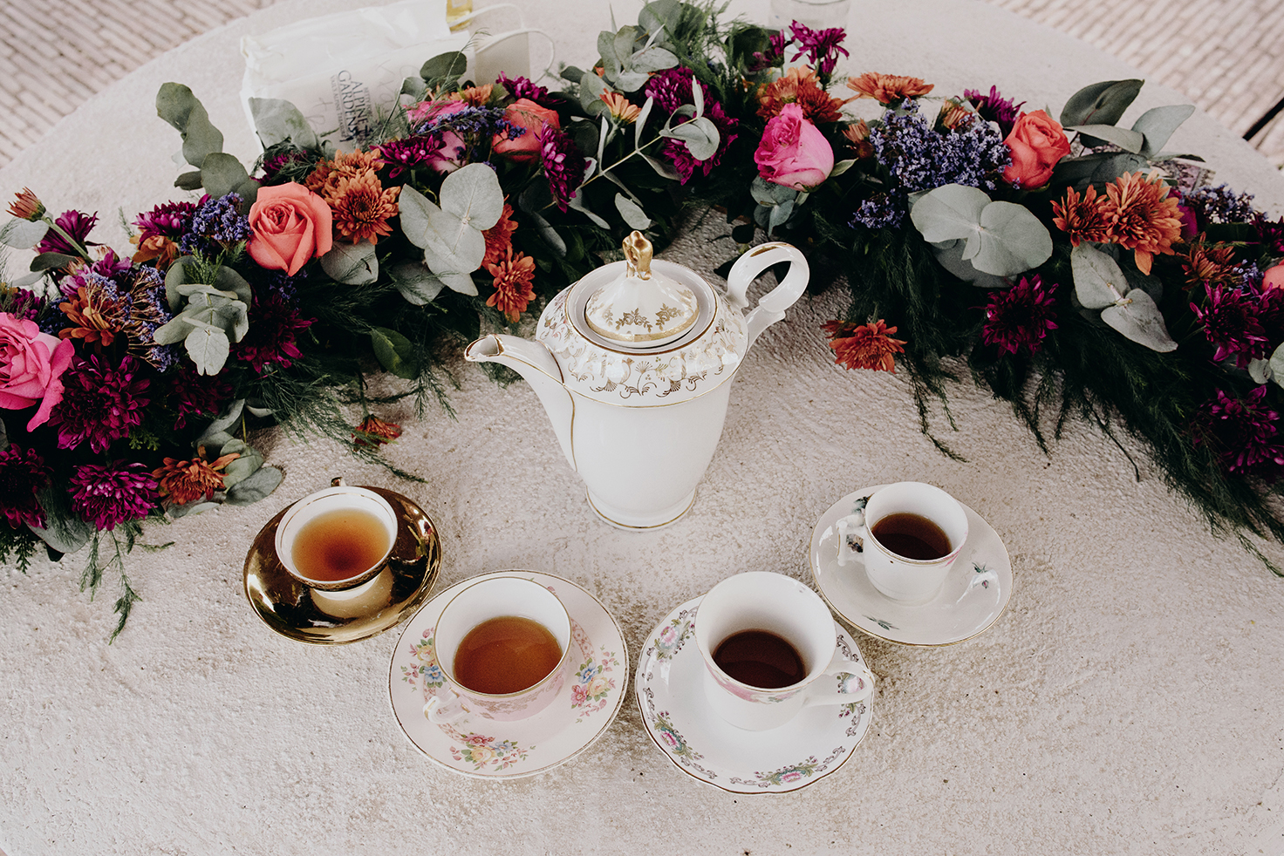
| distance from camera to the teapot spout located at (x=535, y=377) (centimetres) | 60.9 |
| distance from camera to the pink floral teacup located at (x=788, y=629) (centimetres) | 59.2 |
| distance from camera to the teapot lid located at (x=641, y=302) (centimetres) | 58.3 |
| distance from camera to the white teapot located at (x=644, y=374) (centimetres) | 58.0 |
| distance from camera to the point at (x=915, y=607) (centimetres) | 64.4 |
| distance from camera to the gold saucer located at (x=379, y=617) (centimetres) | 65.6 |
